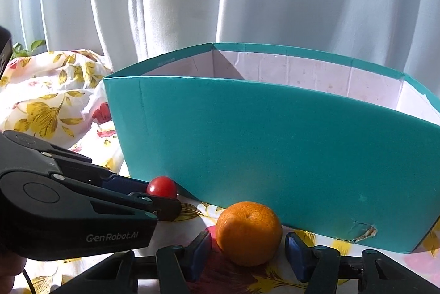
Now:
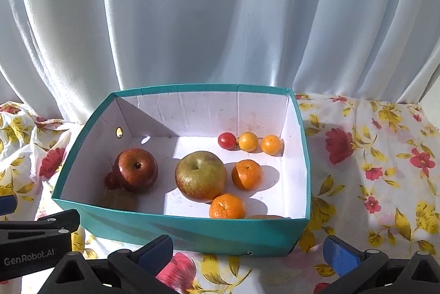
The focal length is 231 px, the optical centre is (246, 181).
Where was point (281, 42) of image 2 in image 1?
[386, 46]
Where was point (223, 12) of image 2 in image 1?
[334, 3]
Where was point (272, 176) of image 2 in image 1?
hidden
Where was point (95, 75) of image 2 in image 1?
[191, 36]
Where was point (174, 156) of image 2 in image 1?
hidden
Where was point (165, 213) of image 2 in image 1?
hidden
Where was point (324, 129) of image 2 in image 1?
hidden
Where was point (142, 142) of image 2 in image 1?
hidden
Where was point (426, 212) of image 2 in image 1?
out of view
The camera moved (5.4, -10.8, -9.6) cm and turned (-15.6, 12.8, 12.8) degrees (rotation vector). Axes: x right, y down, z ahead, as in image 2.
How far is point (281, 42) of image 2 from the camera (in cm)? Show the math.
Same point in image 1: (386, 46)
Lens distortion: too large to triangulate
Depth by eye ≈ 35.3 cm
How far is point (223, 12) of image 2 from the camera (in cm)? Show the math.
Same point in image 1: (334, 3)
Lens distortion: too large to triangulate
Depth by eye ≈ 29.9 cm
